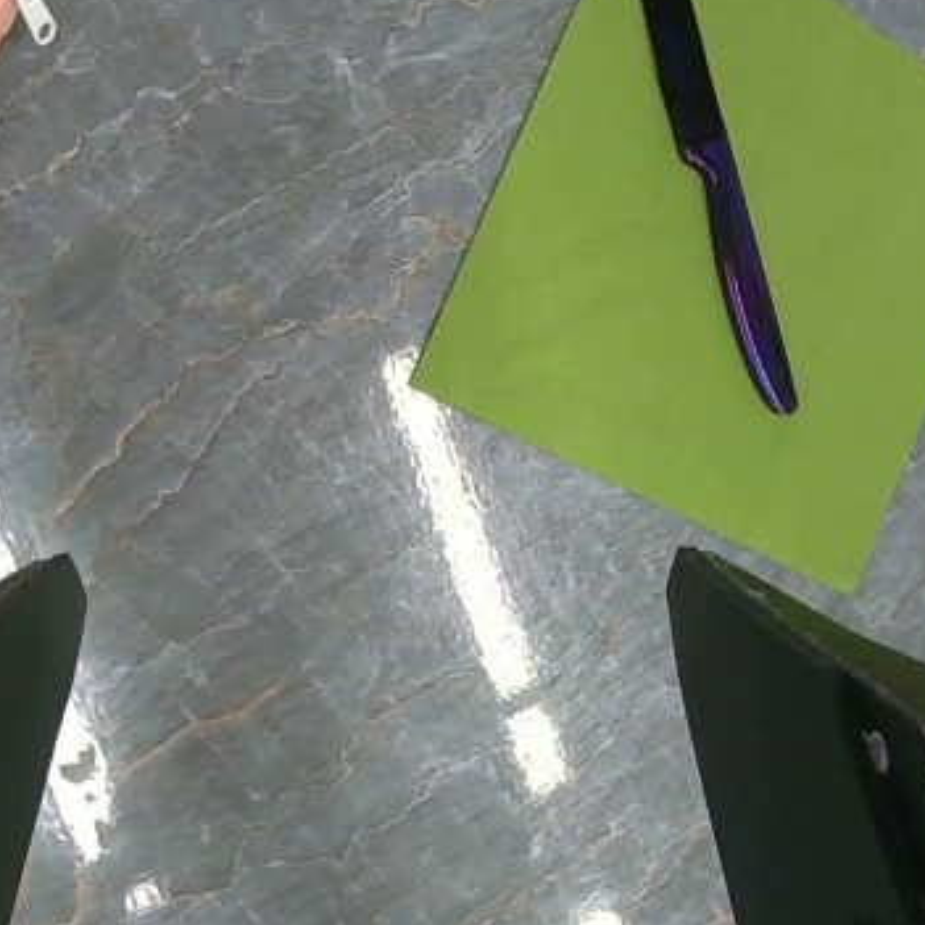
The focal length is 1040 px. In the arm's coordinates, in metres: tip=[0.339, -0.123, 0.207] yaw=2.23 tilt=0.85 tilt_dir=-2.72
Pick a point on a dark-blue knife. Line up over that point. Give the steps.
Dark-blue knife: pixel (675, 43)
Going straight down, the gripper lands at: (226, 473)
Gap right in the picture ≈ 0.159 m
Gap up in the picture ≈ 0.148 m
Picture right, in the arm's axes = (cos(yaw), sin(yaw)) = (cos(2.23), sin(2.23)) = (-0.612, 0.790)
Picture up, in the arm's axes = (-sin(yaw), cos(yaw)) = (-0.790, -0.612)
Move = gap right × picture right + gap up × picture up = 0.159 × (-0.612, 0.790) + 0.148 × (-0.790, -0.612) = (-0.214, 0.035) m
New position = tip + move = (0.339, -0.123) + (-0.214, 0.035) = (0.125, -0.088) m
Length of the move = √((-0.214)² + 0.035²) = 0.217 m
Lined up already (within 0.02 m)? 0.217 ≥ 0.02, so no
